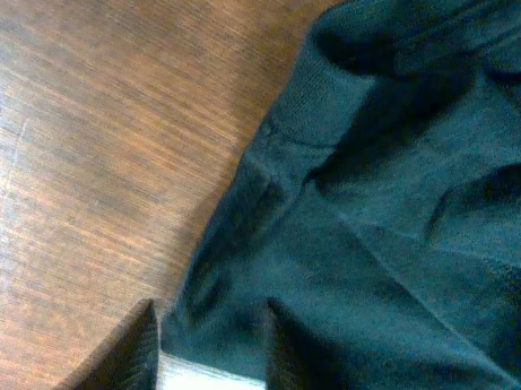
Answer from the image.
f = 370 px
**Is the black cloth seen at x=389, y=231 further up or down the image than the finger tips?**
Up.

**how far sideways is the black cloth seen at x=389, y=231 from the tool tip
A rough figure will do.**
0.05 meters right.

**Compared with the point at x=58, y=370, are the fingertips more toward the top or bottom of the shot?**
Top.

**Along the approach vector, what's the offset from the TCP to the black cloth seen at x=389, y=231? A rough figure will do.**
0.02 meters.

